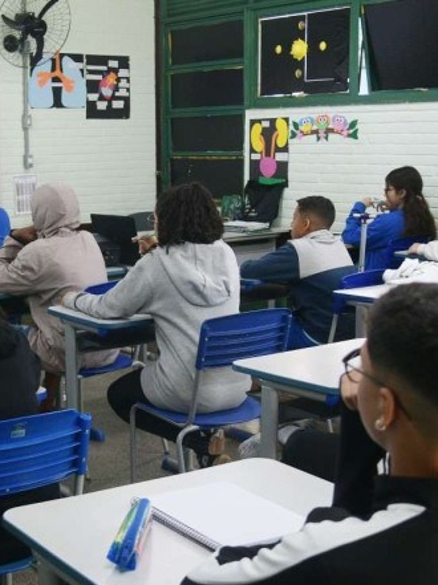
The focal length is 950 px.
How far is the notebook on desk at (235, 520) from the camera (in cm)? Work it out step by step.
Endpoints: (148, 497), (304, 519)
True size ~ 28.8 cm
Apparent size = sqrt((304 - 148)**2 + (519 - 497)**2) = 158 px
Distance from the camera = focal length * true size / apparent size = 950 * 28.8 / 158 = 173.2 cm
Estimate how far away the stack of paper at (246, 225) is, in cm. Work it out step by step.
Endpoints: (223, 225), (269, 228)
True size ~ 31.8 cm
Apparent size = sqrt((269 - 223)**2 + (228 - 225)**2) = 46 px
Distance from the camera = focal length * true size / apparent size = 950 * 31.8 / 46 = 656.7 cm
